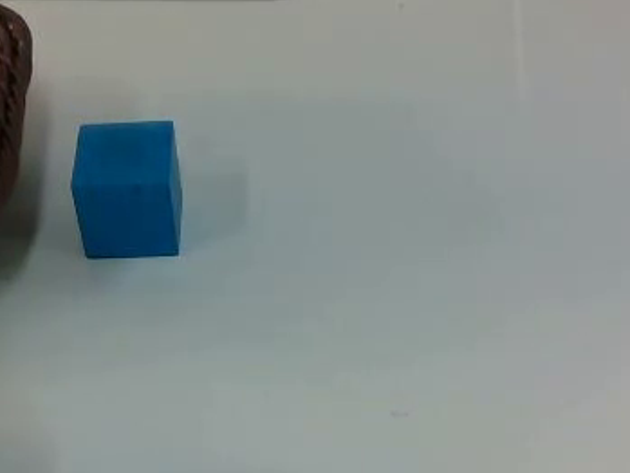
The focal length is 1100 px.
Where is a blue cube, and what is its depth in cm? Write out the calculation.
Pixel: (127, 176)
Opposite edges: (124, 122), (130, 258)
Apparent size = √((130 − 124)² + (258 − 122)²) = 136 px
True size ≈ 6.8 cm
Depth = focal length × true size ÷ apparent size = 1100 × 6.8 ÷ 136 = 55.0 cm
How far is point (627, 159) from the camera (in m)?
0.596
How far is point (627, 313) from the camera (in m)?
0.524
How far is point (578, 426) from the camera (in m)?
0.482
